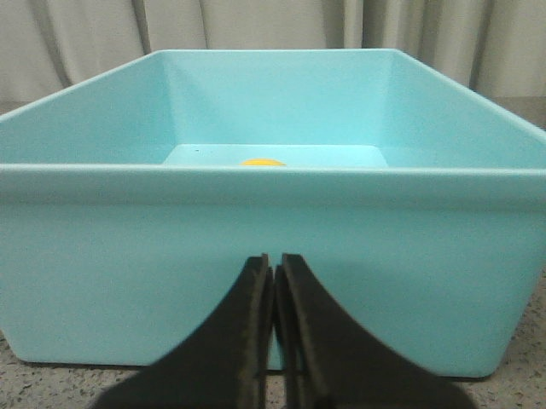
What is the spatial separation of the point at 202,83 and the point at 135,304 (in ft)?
0.977

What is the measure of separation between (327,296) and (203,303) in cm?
8.2

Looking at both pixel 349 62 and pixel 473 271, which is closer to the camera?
pixel 473 271

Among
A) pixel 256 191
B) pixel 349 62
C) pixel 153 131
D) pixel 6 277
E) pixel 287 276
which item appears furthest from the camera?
pixel 349 62

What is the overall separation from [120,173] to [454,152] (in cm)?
18.7

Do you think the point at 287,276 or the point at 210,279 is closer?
the point at 287,276

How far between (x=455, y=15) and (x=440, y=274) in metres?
0.574

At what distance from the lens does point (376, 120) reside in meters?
0.428

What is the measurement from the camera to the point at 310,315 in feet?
0.275

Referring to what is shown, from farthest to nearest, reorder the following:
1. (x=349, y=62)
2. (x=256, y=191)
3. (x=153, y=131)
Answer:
(x=349, y=62)
(x=153, y=131)
(x=256, y=191)

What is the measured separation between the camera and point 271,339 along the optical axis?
0.353 feet

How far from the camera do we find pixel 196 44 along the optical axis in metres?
0.609

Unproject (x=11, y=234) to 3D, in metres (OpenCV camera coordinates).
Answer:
(-0.093, 0.017, 0.150)

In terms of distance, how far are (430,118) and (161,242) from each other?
0.692ft

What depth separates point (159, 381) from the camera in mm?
60

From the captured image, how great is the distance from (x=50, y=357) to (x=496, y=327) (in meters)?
0.183

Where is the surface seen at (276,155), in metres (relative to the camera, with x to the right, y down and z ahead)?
(0.003, -0.030, 0.419)

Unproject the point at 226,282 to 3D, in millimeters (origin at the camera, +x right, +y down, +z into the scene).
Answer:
(-18, 37, 158)

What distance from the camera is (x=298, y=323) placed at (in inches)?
3.29

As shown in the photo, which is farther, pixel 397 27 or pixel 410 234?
pixel 397 27

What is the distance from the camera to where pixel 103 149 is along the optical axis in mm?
271

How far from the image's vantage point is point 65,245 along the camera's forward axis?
0.496ft

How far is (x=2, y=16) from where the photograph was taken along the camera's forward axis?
600mm
